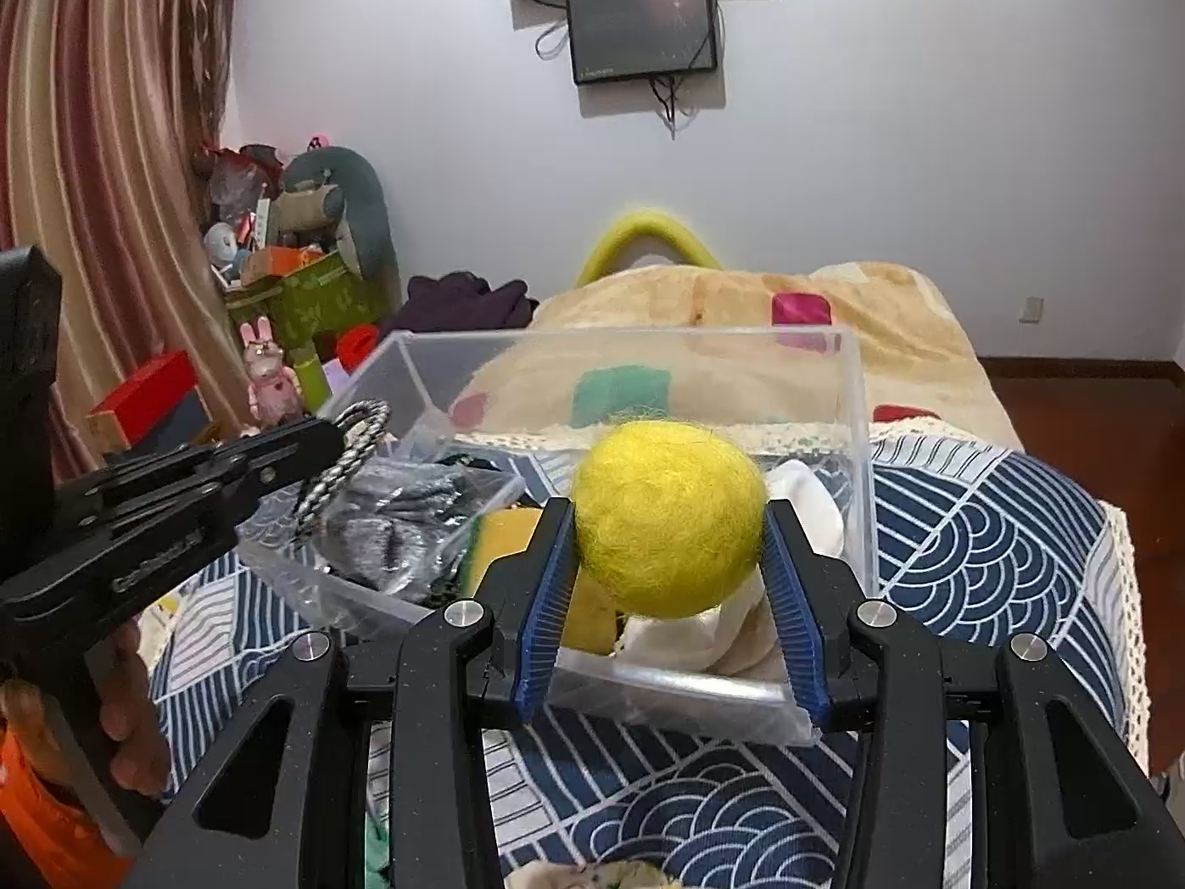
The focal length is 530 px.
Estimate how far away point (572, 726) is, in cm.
16.7
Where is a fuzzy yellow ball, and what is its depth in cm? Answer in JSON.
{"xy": [667, 497], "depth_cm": 11.1}
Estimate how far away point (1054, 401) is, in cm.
144.2
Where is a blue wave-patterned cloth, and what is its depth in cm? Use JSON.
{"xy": [992, 546], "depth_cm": 18.2}
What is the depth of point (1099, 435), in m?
1.277
